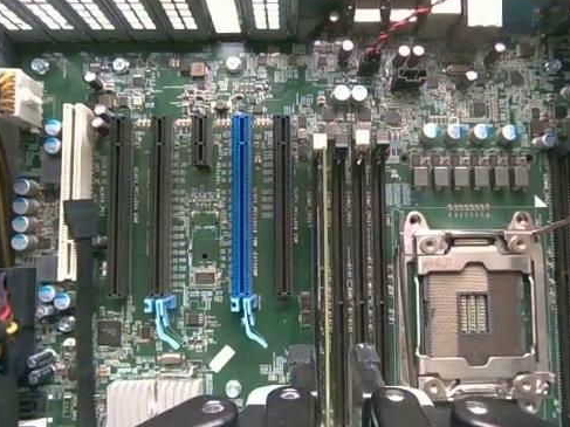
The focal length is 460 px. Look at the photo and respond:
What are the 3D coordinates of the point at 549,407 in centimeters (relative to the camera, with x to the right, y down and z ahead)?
(13.4, 9.8, 22.7)

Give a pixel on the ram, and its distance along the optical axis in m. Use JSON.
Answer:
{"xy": [327, 262], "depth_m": 0.230}

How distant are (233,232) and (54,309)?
0.314 feet

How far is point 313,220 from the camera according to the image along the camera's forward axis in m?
0.234

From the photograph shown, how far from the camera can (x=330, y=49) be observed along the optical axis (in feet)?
0.795

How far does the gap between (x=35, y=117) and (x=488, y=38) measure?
23.1 cm

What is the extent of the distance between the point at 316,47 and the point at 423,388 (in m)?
0.182

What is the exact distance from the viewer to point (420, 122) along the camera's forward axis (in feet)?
0.783

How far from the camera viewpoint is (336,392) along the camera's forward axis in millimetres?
226

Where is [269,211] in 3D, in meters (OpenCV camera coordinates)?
(-0.008, -0.001, 0.236)

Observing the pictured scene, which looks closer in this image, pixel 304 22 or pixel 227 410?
pixel 227 410

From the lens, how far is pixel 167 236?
232mm

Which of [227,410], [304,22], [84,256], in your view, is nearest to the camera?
[227,410]

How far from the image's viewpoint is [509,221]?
0.768 ft

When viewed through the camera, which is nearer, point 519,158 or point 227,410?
point 227,410

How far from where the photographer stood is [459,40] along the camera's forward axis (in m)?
0.229

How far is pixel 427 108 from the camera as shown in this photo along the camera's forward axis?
0.239 metres

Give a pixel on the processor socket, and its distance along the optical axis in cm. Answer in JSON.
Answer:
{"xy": [475, 314], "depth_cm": 22.9}

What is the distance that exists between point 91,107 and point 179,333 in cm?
12.5
